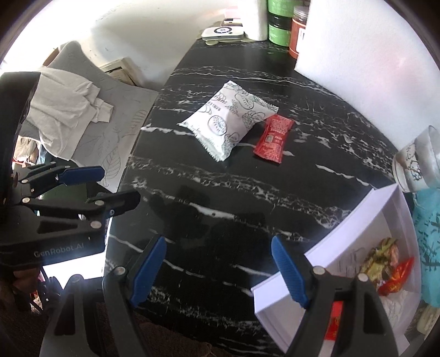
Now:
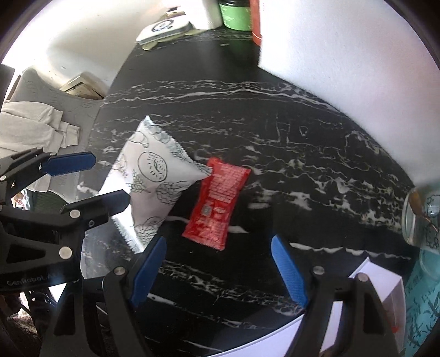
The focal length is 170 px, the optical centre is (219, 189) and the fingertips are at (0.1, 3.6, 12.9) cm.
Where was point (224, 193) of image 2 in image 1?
[280, 128]
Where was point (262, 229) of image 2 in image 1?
[303, 155]
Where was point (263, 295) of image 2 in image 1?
[308, 204]
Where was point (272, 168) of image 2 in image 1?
[306, 122]
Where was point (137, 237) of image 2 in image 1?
[222, 145]
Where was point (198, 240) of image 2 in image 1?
[263, 157]
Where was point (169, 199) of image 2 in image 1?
[248, 125]
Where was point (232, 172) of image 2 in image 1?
[284, 119]
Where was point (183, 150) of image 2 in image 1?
[260, 98]
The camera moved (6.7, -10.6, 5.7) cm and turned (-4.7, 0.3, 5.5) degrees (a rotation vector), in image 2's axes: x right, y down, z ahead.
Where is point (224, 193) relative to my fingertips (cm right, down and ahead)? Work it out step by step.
Match in image 1: (280, 128)
Lens distortion: too large to triangulate
Estimated depth ≈ 13.9 cm
Right of the camera = (x - centre x) * depth / focal length = (224 - 219) * 13.9 / 170 = 0.4 cm
Down from the camera = (y - centre y) * depth / focal length = (193 - 189) * 13.9 / 170 = 0.3 cm
Offset = (right, down, depth) - fingertips = (0.4, 0.3, 13.9) - (0.1, 3.6, 12.9) = (0.3, -3.3, 1.0) cm
If I closed now, would that point be between the fingertips? no
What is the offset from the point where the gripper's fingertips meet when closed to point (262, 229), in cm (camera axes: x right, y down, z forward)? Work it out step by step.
Match in image 1: (303, 155)
Lens distortion: too large to triangulate
Estimated depth ≈ 13.9 cm
Right of the camera ≈ 3.7 cm
Down from the camera ≈ 3.5 cm
Offset = (right, down, depth) - fingertips = (3.7, 3.5, 13.9) - (0.1, 3.6, 12.9) = (3.6, -0.1, 1.0) cm
If I closed now, would that point be between the fingertips? maybe
